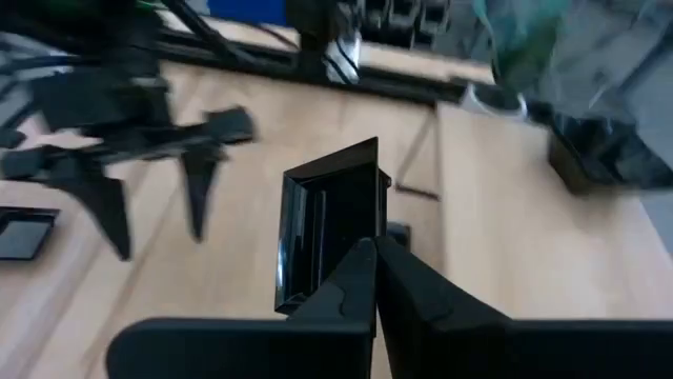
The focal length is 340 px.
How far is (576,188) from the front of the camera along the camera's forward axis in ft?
0.99

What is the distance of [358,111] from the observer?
58.3 centimetres

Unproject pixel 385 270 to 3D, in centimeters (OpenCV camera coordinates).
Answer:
(1.2, 1.9, 8.5)

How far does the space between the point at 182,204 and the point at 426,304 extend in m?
0.40

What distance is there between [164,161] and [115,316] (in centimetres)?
20.3

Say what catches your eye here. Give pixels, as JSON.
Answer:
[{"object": "square plate", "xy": [331, 227]}]

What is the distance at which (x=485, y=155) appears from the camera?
1.069 ft

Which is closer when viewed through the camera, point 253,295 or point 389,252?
point 389,252

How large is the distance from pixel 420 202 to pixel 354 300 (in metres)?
0.42

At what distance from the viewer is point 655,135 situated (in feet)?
7.38

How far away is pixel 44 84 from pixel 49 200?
26.3 centimetres

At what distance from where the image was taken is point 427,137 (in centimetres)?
56.8

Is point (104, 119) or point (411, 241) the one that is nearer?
point (104, 119)

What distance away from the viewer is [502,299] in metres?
0.23

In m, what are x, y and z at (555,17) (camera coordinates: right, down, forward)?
(0.244, -0.196, 0.376)

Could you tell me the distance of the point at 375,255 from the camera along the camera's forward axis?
0.09 m

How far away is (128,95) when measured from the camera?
21.2 centimetres

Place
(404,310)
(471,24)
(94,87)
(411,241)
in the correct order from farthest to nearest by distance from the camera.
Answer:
(471,24), (411,241), (94,87), (404,310)
